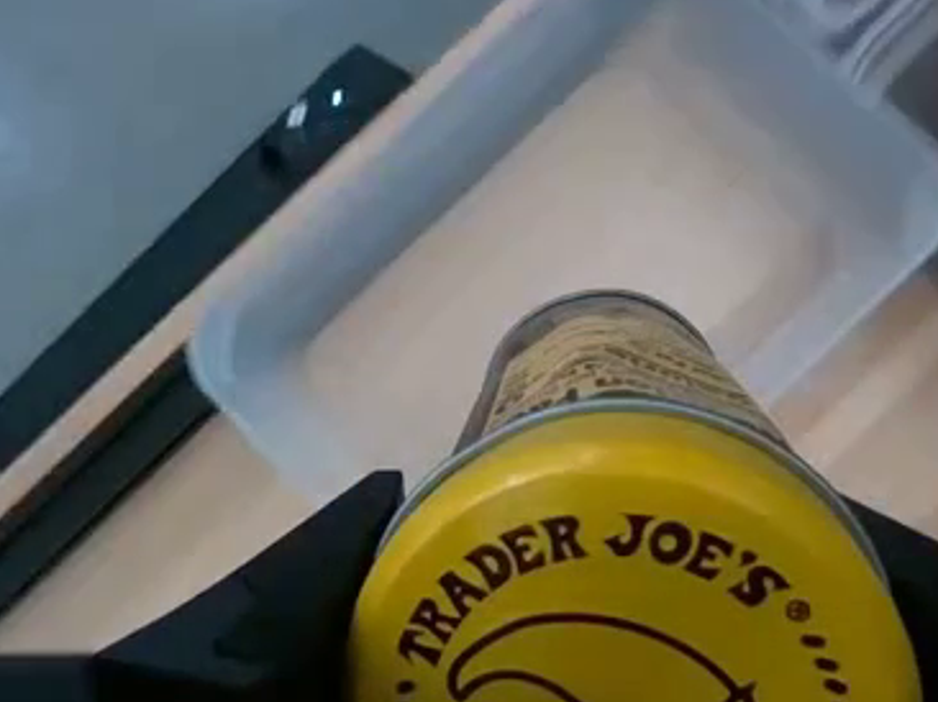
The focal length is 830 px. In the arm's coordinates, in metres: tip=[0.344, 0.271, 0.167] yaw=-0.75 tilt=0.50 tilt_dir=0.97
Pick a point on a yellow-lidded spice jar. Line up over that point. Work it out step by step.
Yellow-lidded spice jar: pixel (624, 557)
Going straight down, the gripper lands at: (565, 512)
Offset right in the image ≈ 0.005 m
Offset up in the image ≈ -0.002 m
Image right, in the arm's axes = (cos(yaw), sin(yaw)) = (cos(-0.75), sin(-0.75)) = (0.732, -0.682)
Image up, in the arm's axes = (-sin(yaw), cos(yaw)) = (0.682, 0.732)
Move = offset right * image right + offset up * image up = 0.005 * (0.732, -0.682) + (-0.002) * (0.682, 0.732) = (0.002, -0.005) m
Target = tip + move = (0.344, 0.271) + (0.002, -0.005) = (0.346, 0.266) m
Length of the move = sqrt(0.002^2 + (-0.005)^2) = 0.005 m
Lined up before moving (within 0.02 m)? 0.005 < 0.02, so yes
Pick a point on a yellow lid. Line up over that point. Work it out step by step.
Yellow lid: pixel (406, 644)
Going straight down, the gripper lands at: (565, 512)
Offset right in the image ≈ -0.013 m
Offset up in the image ≈ -0.009 m
Image right, in the arm's axes = (cos(yaw), sin(yaw)) = (cos(-0.75), sin(-0.75)) = (0.732, -0.682)
Image up, in the arm's axes = (-sin(yaw), cos(yaw)) = (0.682, 0.732)
Move = offset right * image right + offset up * image up = -0.013 * (0.732, -0.682) + (-0.009) * (0.682, 0.732) = (-0.016, 0.002) m
Target = tip + move = (0.344, 0.271) + (-0.016, 0.002) = (0.328, 0.273) m
Length of the move = sqrt((-0.016)^2 + 0.002^2) = 0.016 m
Lined up before moving (within 0.02 m)? 0.016 < 0.02, so yes
